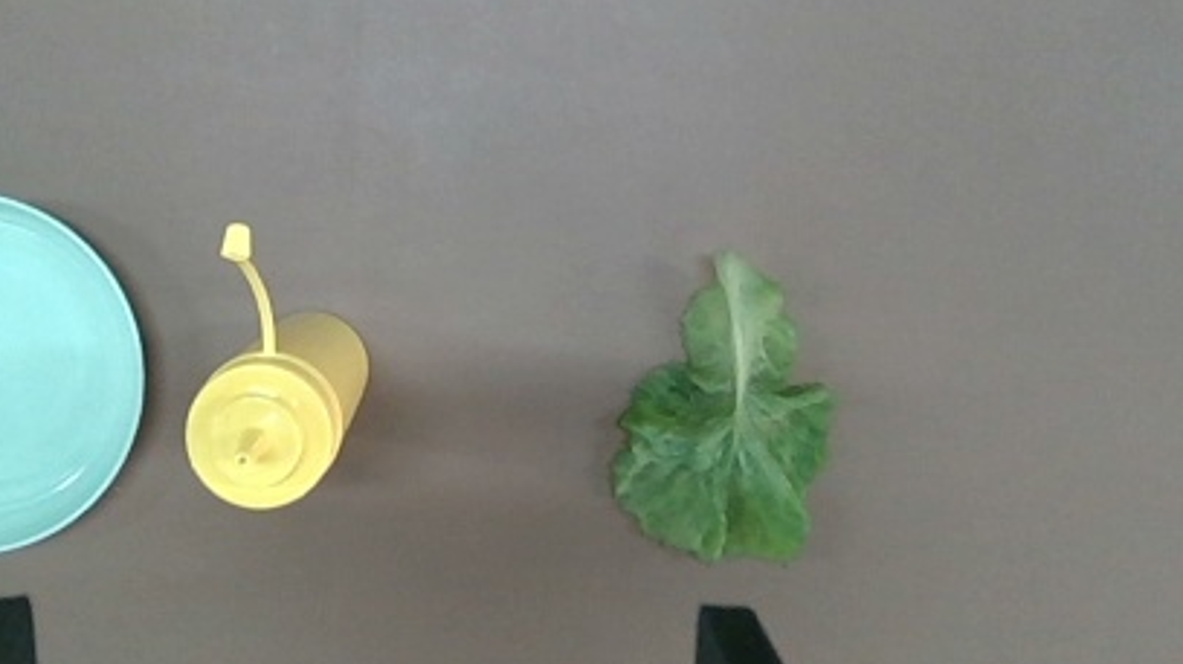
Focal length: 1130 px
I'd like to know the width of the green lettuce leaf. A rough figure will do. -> Approximately 11 cm
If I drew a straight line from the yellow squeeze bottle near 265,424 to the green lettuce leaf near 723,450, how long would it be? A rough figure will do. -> Approximately 28 cm
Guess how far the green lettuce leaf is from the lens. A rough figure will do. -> Approximately 61 cm
